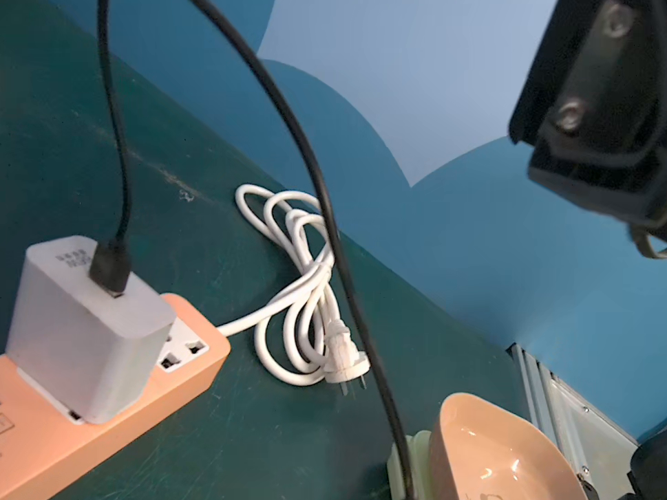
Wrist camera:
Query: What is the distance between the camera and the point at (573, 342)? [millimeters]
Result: 573 mm.
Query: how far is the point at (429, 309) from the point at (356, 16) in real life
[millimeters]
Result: 288 mm.
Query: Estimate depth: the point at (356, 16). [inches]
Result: 20.0 in.
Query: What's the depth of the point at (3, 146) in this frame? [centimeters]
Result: 33.4 cm.
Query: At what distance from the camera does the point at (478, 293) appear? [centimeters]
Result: 57.1 cm.
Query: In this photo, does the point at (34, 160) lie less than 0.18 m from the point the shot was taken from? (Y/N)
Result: N.
